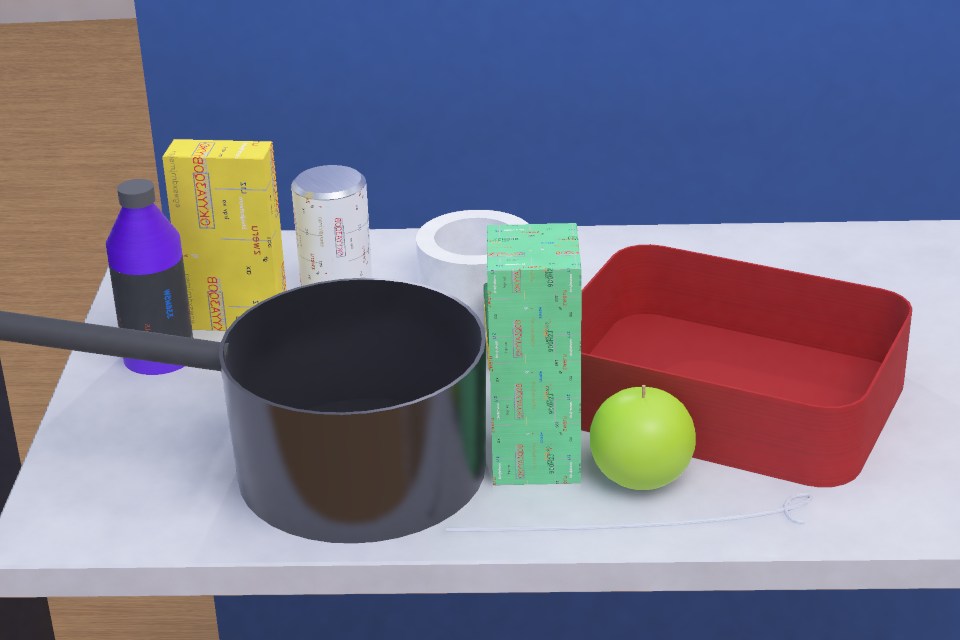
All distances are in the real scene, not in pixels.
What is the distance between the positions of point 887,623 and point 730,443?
101.2 cm

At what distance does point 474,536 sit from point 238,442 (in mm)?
188

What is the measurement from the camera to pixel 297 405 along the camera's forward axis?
1.41 meters

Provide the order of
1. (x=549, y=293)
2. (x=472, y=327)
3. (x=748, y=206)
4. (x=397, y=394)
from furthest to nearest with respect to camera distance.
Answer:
(x=748, y=206), (x=397, y=394), (x=472, y=327), (x=549, y=293)

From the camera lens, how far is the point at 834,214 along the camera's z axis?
1934 millimetres

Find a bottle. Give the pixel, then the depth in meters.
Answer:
(147,271), 1.424 meters

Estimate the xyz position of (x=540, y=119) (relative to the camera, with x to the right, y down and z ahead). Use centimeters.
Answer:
(6.6, -22.0, 188.2)

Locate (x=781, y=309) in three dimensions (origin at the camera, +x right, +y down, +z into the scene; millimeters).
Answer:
(259, -9, 1474)

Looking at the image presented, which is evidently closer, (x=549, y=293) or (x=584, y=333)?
(x=549, y=293)

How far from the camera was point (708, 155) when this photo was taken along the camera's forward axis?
190.0 centimetres

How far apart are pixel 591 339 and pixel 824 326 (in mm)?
198

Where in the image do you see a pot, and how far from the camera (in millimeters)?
(333,371), 1407 millimeters

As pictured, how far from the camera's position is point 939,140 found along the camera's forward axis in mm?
1886

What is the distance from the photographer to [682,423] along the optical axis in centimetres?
127.8

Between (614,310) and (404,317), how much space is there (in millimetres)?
224

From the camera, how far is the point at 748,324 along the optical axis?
4.908 ft

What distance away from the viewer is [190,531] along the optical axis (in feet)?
4.20

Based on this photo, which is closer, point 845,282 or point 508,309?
point 508,309

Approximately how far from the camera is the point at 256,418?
1233 millimetres
